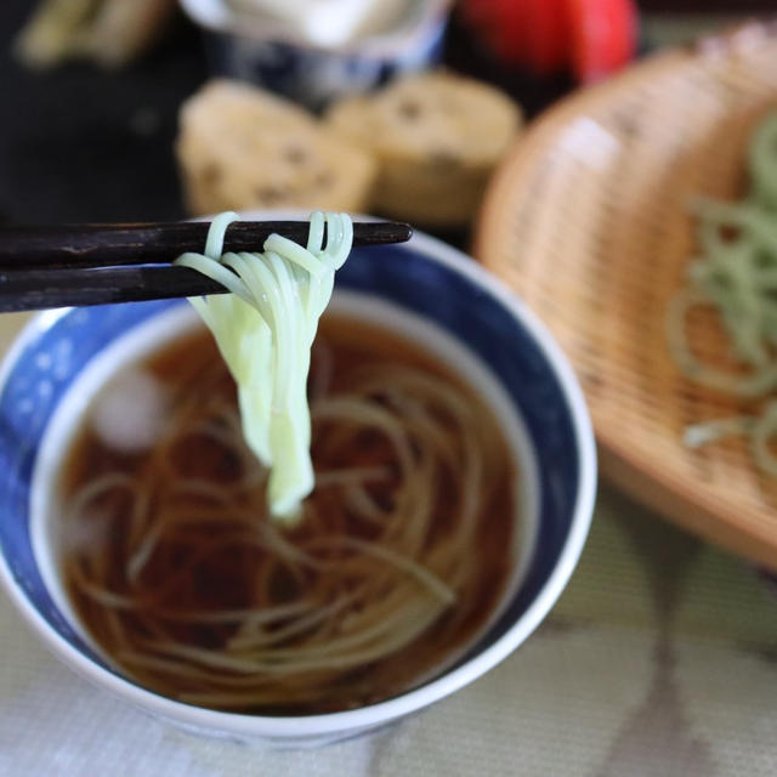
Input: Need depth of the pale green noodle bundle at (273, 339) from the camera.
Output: 210 mm
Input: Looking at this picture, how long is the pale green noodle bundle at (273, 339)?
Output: 47 mm
